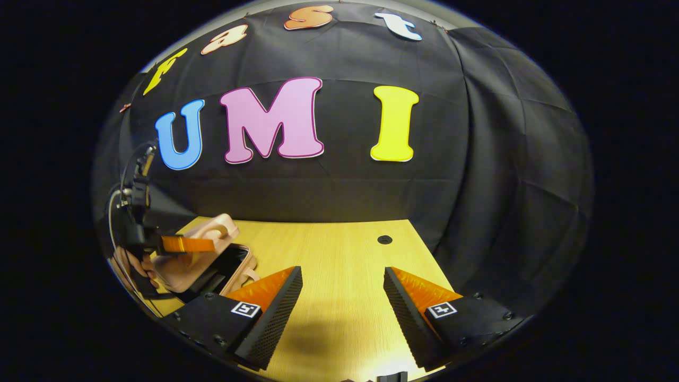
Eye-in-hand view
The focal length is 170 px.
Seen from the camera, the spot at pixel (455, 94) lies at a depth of forty-six centimetres.
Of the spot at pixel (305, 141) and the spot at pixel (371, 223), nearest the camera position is the spot at pixel (305, 141).
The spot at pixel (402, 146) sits fifty-five centimetres from the camera.
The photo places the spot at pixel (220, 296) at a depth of seven centimetres.
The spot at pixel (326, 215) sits seventy centimetres from the camera.
